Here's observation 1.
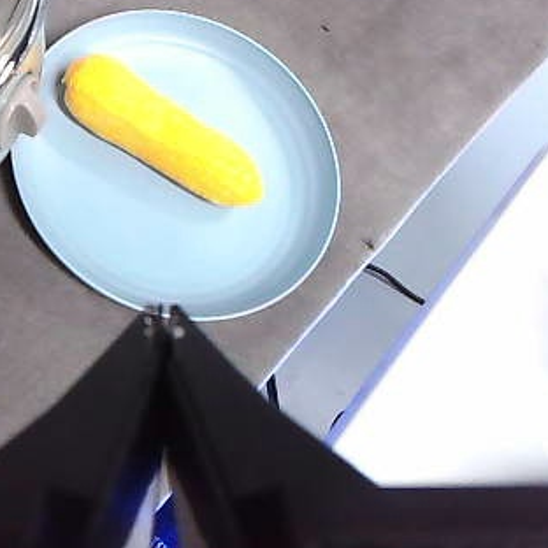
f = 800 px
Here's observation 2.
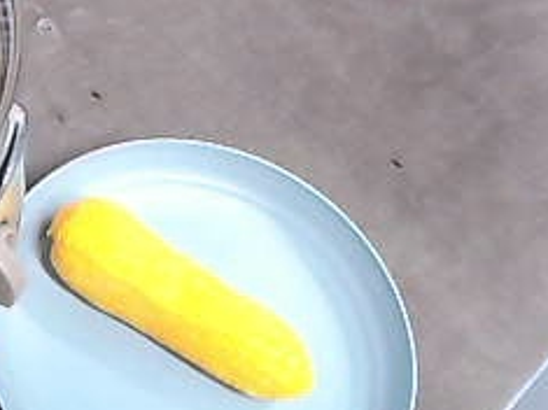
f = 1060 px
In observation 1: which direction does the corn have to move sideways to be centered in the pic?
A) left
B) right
B
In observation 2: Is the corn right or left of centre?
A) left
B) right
A
